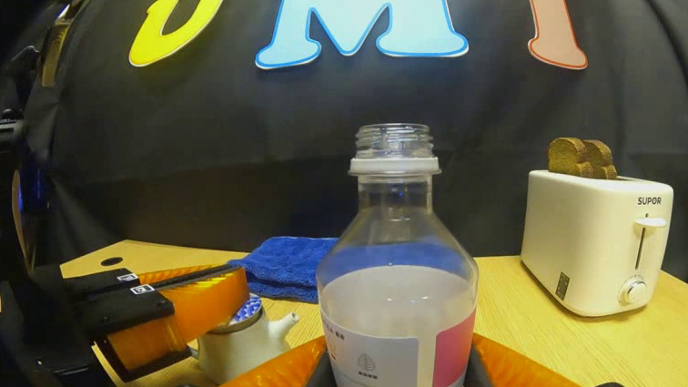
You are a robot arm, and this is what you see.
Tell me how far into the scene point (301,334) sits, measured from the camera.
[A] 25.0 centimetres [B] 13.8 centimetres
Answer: A
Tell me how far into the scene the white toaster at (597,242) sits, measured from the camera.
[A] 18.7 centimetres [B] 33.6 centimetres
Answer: A
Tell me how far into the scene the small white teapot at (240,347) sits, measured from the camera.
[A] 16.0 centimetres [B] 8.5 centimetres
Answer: A
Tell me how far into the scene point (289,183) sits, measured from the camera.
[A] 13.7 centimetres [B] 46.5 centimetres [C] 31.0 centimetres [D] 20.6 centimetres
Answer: B
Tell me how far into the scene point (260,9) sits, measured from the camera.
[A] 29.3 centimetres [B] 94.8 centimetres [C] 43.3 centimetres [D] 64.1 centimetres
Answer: C
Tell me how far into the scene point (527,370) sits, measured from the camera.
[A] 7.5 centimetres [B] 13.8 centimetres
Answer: A
